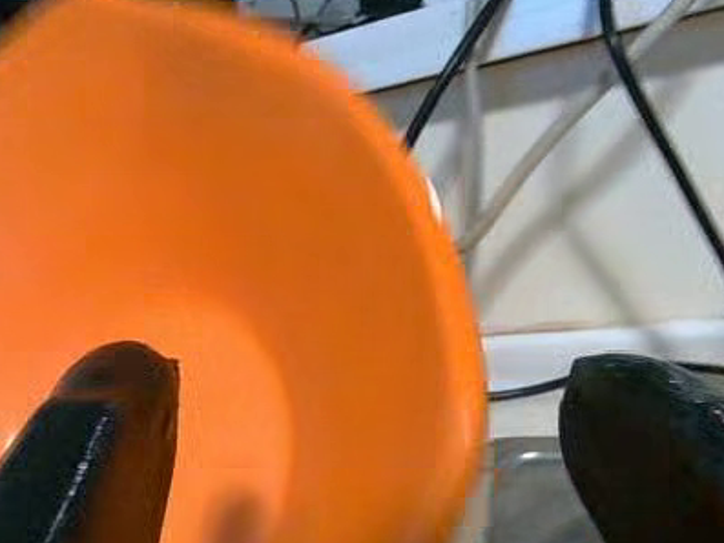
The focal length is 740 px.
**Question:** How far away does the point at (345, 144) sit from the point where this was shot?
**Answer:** about 12.5 cm

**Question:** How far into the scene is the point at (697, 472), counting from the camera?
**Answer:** about 7.2 cm

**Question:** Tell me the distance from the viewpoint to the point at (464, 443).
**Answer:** about 9.7 cm

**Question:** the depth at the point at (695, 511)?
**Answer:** about 7.2 cm

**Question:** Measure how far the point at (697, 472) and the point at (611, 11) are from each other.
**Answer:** about 31.5 cm

